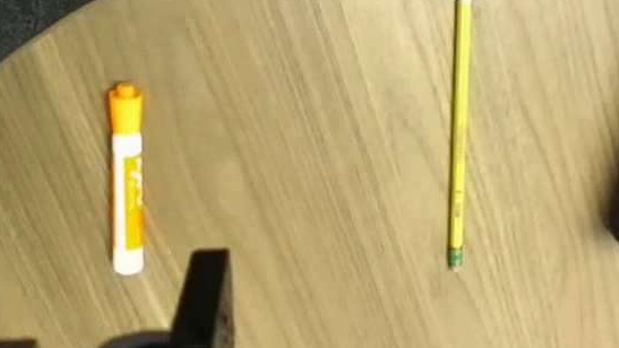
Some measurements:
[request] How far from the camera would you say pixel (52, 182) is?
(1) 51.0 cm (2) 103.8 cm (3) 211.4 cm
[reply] 1
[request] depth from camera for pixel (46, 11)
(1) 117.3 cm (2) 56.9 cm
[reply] 1
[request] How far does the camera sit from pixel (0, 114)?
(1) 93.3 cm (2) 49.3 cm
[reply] 2
